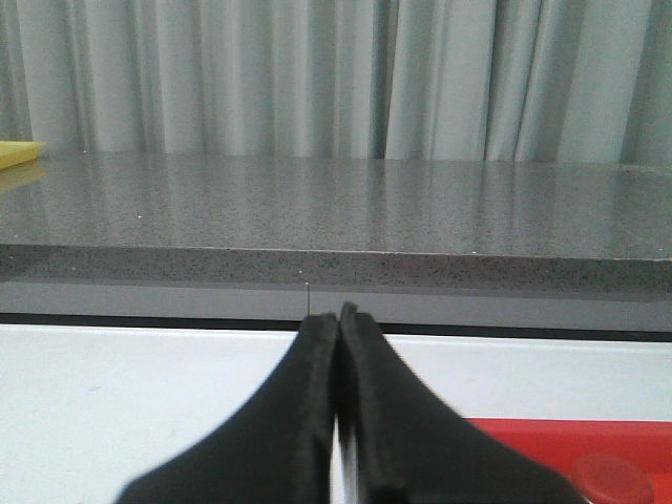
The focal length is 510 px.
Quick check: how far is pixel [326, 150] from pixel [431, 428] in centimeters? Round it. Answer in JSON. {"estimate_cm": 115}
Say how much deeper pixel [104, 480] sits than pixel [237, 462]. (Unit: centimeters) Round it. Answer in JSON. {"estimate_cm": 30}
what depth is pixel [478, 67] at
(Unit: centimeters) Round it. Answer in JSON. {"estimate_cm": 110}
